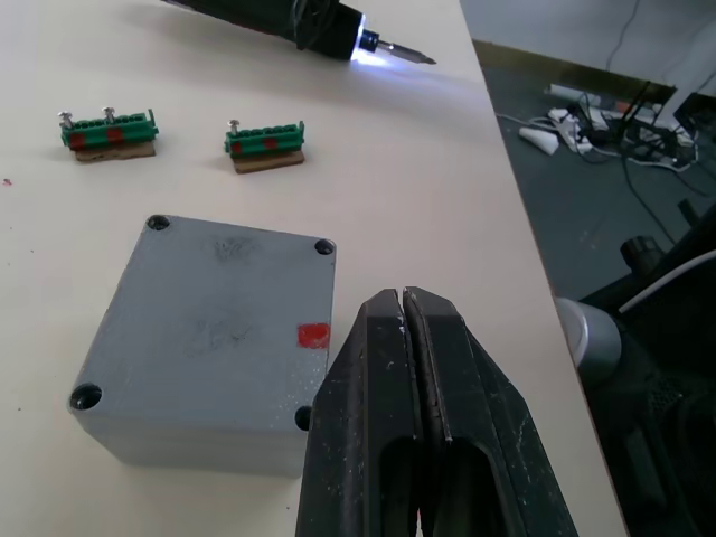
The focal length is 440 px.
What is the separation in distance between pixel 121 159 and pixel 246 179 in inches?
2.71

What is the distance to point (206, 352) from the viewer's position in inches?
5.07

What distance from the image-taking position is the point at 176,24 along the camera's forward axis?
1.074 feet

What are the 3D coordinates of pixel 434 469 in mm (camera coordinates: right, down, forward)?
(11, 28, 60)

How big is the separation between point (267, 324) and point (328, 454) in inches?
3.29

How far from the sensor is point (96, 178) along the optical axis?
0.759ft

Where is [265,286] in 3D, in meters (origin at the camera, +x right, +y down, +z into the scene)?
(-0.031, 0.007, 0.147)

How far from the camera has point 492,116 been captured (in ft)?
1.116

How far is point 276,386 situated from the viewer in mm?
127

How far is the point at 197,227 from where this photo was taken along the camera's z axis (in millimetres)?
157

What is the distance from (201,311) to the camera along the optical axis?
13.7cm

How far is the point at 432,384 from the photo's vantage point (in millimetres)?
65

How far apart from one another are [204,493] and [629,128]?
1.801 meters

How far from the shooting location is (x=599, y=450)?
195mm

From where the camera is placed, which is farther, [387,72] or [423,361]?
[387,72]

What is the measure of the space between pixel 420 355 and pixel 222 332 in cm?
8.1

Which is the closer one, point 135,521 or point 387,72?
point 135,521

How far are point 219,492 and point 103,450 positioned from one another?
1.75 inches

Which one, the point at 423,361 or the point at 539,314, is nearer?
the point at 423,361

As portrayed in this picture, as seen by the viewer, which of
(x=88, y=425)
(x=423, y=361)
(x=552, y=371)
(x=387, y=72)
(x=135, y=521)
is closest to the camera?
(x=423, y=361)

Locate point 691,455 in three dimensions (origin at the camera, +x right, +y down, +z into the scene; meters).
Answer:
(0.205, 0.116, 0.266)

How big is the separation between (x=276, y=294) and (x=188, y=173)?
5.32 inches

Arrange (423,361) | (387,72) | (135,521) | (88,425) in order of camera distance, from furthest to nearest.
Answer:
1. (387,72)
2. (135,521)
3. (88,425)
4. (423,361)
